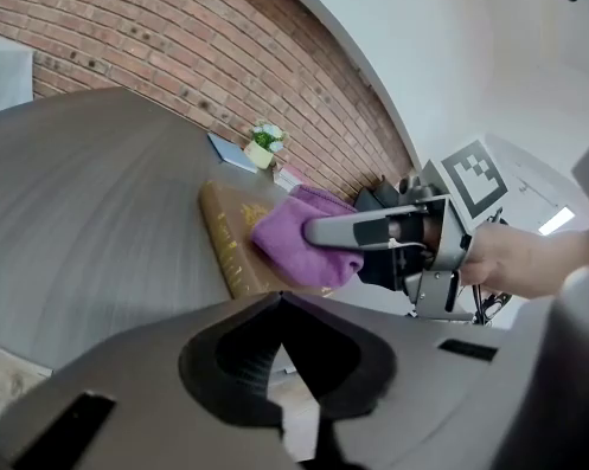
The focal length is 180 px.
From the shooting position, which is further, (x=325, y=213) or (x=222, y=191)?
(x=222, y=191)

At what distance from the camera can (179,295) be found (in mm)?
147

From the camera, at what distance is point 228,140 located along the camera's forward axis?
2.226 ft

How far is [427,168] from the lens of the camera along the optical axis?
13.6 centimetres

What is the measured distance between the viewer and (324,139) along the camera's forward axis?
2.852ft

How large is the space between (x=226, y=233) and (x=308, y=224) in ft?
0.326

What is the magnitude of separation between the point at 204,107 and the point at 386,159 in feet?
4.013

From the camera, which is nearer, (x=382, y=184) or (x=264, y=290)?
(x=264, y=290)

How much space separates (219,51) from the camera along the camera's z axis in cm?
41.4

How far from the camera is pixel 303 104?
2.290 ft

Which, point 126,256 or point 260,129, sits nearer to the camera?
point 126,256

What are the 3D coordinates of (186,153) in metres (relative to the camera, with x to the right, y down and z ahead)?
(-0.257, -0.190, 0.350)

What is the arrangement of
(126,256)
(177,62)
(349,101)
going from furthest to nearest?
(349,101), (177,62), (126,256)

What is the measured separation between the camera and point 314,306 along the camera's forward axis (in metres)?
0.095

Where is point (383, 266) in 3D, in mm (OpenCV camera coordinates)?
(102, 39, 200)

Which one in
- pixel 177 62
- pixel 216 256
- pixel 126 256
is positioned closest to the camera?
pixel 126 256

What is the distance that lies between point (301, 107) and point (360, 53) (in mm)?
364

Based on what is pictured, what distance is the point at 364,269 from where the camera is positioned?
0.210m

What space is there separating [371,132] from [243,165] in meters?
0.875

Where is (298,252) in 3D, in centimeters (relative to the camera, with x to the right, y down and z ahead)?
(0.3, 1.7, 17.0)

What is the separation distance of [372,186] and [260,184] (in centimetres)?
106.0

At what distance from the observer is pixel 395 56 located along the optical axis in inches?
21.07

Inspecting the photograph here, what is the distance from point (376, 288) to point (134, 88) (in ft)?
3.598
